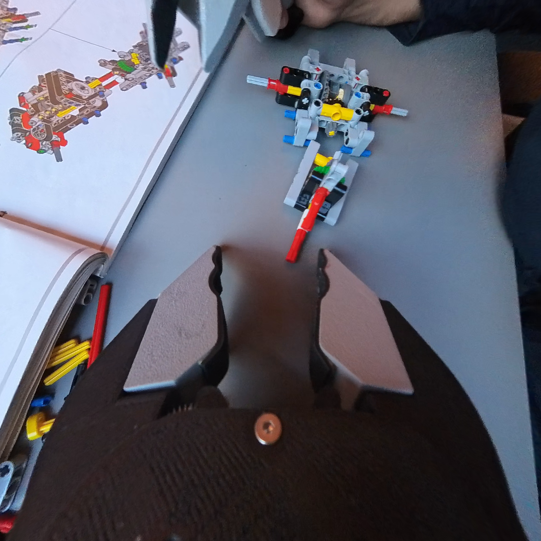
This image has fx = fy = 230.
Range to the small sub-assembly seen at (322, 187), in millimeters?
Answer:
About 143 millimeters from the camera.
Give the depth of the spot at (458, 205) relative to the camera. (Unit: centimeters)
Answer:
About 18.9 centimeters from the camera.
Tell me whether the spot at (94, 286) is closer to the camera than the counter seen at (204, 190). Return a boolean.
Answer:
true
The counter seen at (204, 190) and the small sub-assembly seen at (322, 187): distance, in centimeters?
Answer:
Approximately 8.2 centimeters.
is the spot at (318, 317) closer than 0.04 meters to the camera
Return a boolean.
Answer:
false
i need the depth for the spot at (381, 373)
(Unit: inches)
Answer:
About 2.6 inches from the camera.
